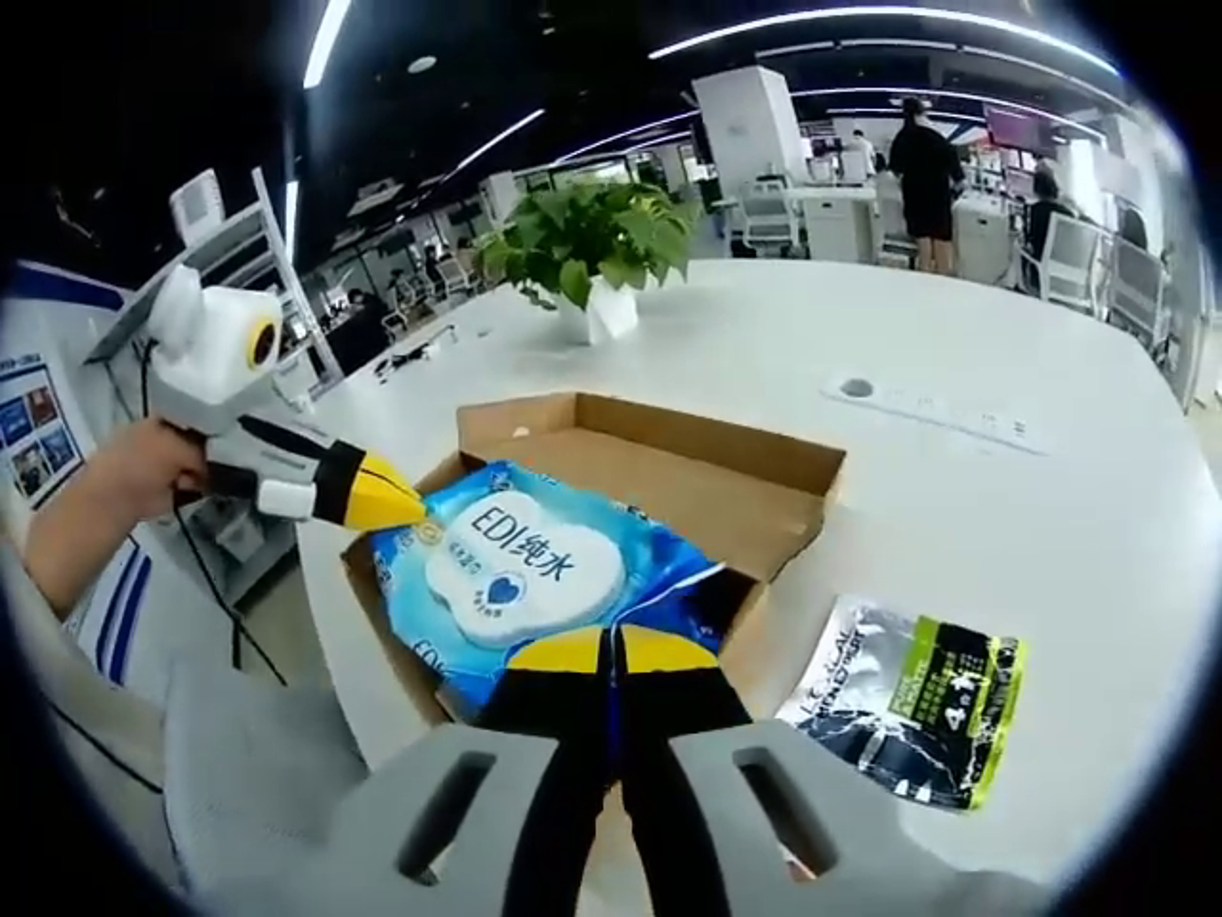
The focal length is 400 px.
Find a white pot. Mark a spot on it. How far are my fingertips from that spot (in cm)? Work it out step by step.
Where the fingertips would meet: at (645, 616), depth ≈ 12.8 cm
White pot: at (608, 316), depth ≈ 67.9 cm
Forward = object depth − fingertip depth = 67.9 − 12.8 = 55.1 cm
Right of the fingertips ≈ -1.8 cm
Down from the fingertips ≈ -29.4 cm
Total distance = √(forward² + right² + down²) = √(55.1² + (-1.8)² + (-29.4)²) = 62.5 cm
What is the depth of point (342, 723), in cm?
24.2
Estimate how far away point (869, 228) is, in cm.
219.6
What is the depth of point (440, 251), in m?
5.285
